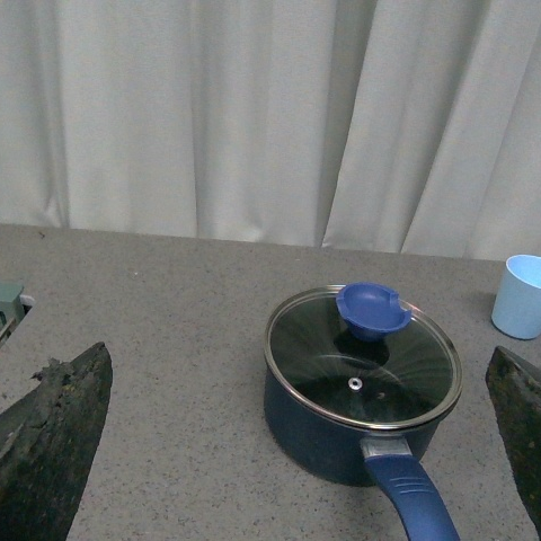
L/R offset to the pot @ [369, 427] from the tips, in millimetres? Roughly is fine.

right: 71

Which direction, up or down in its own view, must the hand go to point right at the pot @ [369, 427]?

down

Along the approach direction, how far must the gripper still advance to reach the pot @ [369, 427], in millimetres? Roughly is fine. Digits only.

144

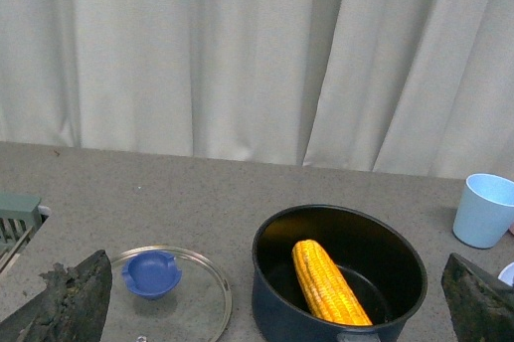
L/R offset to the corn @ [331, 300] from the tips, in millimetres? Roughly is fine.

right: 81

Which direction, up or down in its own view, must the hand go to point right at the corn @ [331, 300]?

down

Along the approach direction, how far must the gripper still advance to reach the pot @ [382, 268], in millimetres? Roughly is fine. Digits only.

268

